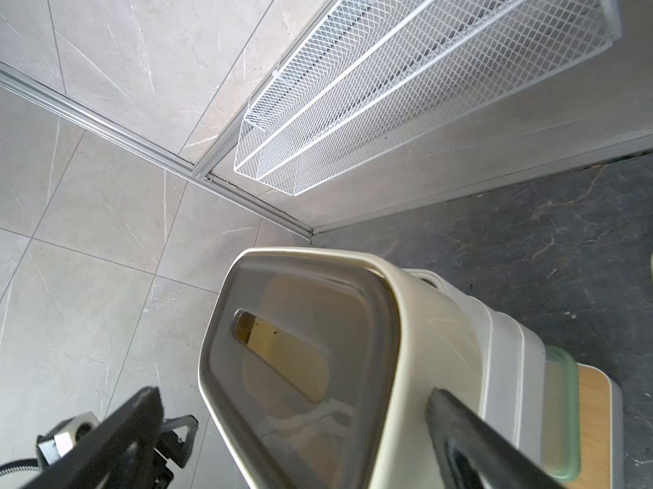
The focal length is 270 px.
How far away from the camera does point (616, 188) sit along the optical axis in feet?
1.425

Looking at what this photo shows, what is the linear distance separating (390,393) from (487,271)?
1.608ft

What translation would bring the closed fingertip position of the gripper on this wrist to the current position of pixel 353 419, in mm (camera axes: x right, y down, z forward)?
(19, 11, 11)

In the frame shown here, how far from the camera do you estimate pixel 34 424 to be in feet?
1.629

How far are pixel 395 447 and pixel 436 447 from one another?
0.049ft

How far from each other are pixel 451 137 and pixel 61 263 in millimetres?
832

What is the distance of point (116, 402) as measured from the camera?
590mm

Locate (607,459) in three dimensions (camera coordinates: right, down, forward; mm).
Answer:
(269, 193, 296)

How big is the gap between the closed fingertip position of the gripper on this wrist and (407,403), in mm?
36

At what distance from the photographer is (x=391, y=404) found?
9.6 cm

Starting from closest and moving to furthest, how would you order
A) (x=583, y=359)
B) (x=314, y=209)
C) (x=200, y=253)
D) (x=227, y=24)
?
(x=227, y=24), (x=583, y=359), (x=200, y=253), (x=314, y=209)

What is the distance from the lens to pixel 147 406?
3.06 inches

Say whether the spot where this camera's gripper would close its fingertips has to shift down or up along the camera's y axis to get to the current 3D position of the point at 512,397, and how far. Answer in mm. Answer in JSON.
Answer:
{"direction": "down", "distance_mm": 58}

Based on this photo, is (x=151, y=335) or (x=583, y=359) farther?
(x=151, y=335)

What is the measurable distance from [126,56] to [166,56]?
3.23 inches

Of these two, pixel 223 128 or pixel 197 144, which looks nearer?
pixel 223 128

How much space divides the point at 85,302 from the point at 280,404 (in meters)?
0.683

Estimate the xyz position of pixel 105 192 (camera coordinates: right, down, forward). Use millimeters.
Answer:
(-542, -118, 620)

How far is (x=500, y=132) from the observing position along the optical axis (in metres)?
0.470

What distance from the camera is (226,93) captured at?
48.6cm

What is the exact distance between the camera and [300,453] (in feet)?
0.389

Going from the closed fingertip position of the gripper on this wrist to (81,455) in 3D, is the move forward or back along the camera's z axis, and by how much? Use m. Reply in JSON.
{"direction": "back", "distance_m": 0.038}

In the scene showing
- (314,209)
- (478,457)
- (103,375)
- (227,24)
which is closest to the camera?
(478,457)

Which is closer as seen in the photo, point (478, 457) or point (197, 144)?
point (478, 457)

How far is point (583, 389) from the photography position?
0.321 metres

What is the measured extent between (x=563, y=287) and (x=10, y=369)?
98.7 centimetres

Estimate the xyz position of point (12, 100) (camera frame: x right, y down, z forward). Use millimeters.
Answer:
(-682, -293, 525)
